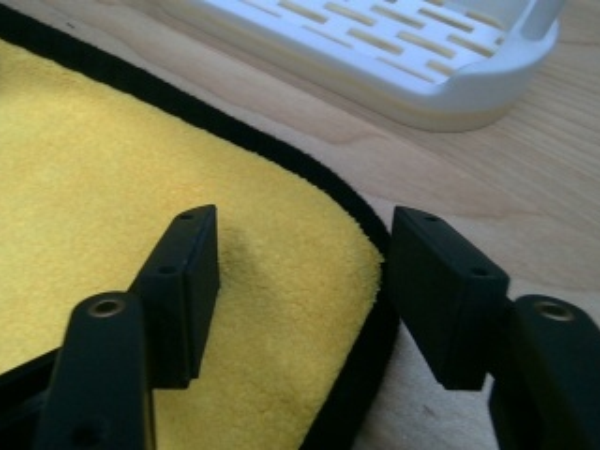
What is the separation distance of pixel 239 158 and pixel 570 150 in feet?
0.370

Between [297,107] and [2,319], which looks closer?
[2,319]

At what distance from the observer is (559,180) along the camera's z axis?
5.42 inches

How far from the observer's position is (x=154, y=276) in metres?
0.065

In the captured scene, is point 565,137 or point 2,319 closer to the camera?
point 2,319

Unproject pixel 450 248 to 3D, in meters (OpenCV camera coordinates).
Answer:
(0.028, 0.004, 0.078)

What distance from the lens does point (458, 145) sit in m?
0.143

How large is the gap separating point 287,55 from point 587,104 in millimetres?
112

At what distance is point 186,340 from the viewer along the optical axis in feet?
0.221

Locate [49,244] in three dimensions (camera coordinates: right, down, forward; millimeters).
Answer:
(-73, 6, 113)

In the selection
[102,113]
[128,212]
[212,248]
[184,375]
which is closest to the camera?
[184,375]

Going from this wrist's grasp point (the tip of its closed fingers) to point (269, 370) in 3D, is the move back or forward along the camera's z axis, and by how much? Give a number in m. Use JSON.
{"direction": "back", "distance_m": 0.022}

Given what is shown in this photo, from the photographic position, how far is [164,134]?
5.36 inches

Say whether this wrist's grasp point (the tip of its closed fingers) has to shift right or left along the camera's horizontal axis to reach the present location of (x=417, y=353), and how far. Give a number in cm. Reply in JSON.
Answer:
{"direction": "right", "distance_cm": 2.9}

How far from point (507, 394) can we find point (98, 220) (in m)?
0.107

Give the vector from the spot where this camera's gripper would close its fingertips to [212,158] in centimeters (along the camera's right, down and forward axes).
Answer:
(-2.9, -2.8, 1.9)

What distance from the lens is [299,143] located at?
0.140 metres

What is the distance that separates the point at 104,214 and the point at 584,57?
19.0 centimetres

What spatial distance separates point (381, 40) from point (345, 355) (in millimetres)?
112

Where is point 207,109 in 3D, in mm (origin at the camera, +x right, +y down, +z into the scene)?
(-33, -41, 144)

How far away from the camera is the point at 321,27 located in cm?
15.4

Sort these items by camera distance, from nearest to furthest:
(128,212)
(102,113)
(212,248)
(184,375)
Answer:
(184,375), (212,248), (128,212), (102,113)

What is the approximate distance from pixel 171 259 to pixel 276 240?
0.157 feet

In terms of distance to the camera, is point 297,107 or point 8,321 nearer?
point 8,321

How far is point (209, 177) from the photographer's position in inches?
5.03

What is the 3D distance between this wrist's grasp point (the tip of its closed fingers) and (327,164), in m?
0.037

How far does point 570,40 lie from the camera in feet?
0.574
